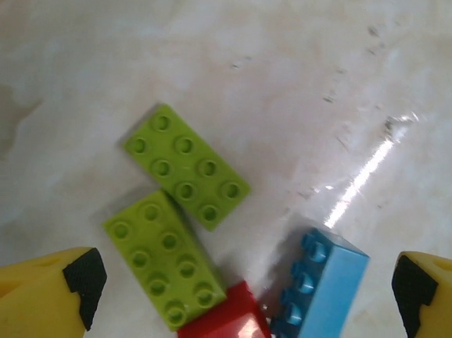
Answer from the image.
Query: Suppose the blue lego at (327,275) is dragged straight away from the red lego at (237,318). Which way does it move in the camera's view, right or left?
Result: Right
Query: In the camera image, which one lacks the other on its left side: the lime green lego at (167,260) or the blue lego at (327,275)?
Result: The lime green lego
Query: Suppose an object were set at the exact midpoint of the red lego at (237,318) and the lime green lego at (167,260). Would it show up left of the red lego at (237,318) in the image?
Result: Yes
